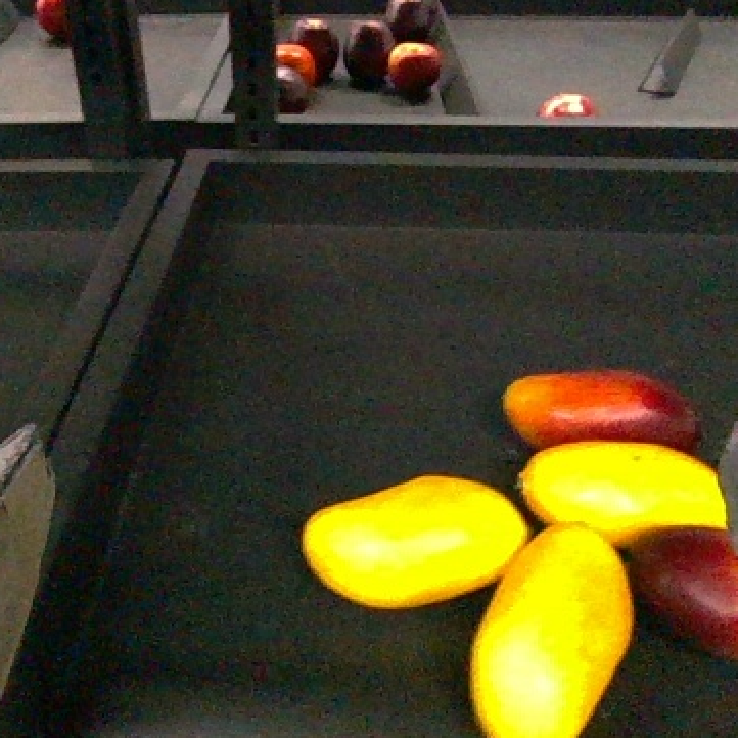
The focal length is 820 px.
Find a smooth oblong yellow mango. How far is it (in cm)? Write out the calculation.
Location: (430, 540)
Edge pixels: (317, 576), (517, 511)
Size in pixels = sqrt((517 - 317)**2 + (576 - 511)**2) = 210 px
True size ~ 12.6 cm
Depth = focal length * true size / size in pixels = 820 * 12.6 / 210 = 49.2 cm
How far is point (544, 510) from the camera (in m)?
0.501
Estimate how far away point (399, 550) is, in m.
0.465
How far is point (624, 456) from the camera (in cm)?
50.4
